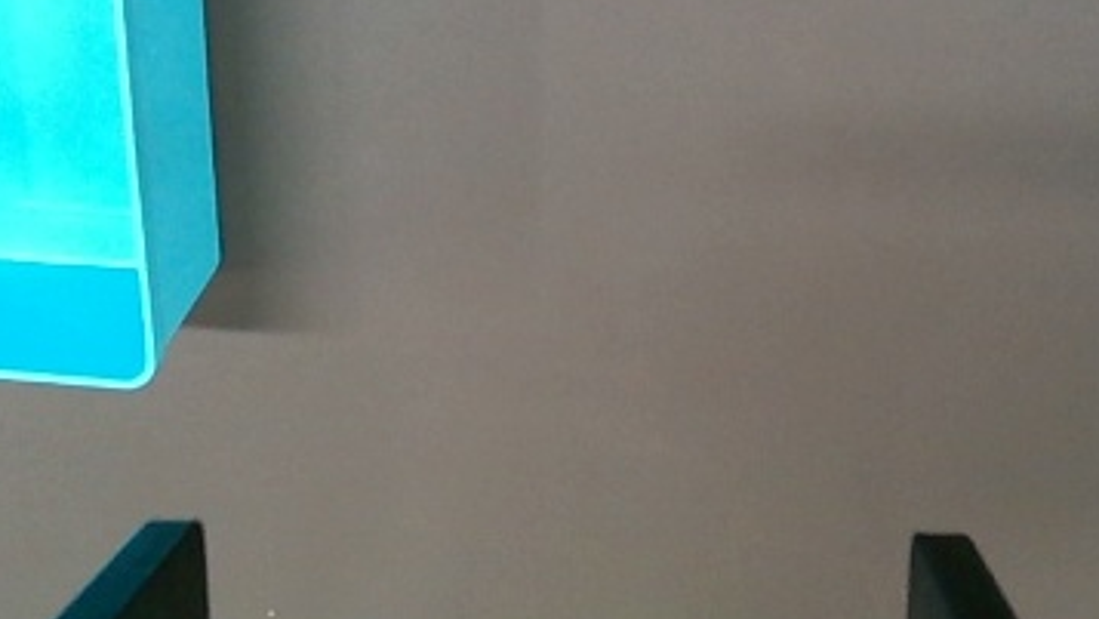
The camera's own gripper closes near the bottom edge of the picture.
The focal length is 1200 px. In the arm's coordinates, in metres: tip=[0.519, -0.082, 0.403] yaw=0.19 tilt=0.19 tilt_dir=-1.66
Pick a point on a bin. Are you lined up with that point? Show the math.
Bin: pixel (170, 10)
Going straight down, the gripper lands at: (655, 48)
Gap right in the picture ≈ -0.210 m
Gap up in the picture ≈ 0.028 m
Picture right, in the arm's axes = (cos(yaw), sin(yaw)) = (cos(0.19), sin(0.19)) = (0.982, 0.189)
Picture up, in the arm's axes = (-sin(yaw), cos(yaw)) = (-0.189, 0.982)
Move = gap right × picture right + gap up × picture up = -0.210 × (0.982, 0.189) + 0.028 × (-0.189, 0.982) = (-0.212, -0.012) m
New position = tip + move = (0.519, -0.082) + (-0.212, -0.012) = (0.307, -0.094) m
Distance to move = √((-0.212)² + (-0.012)²) = 0.212 m
Lined up (within 0.02 m)? 0.212 ≥ 0.02, so no
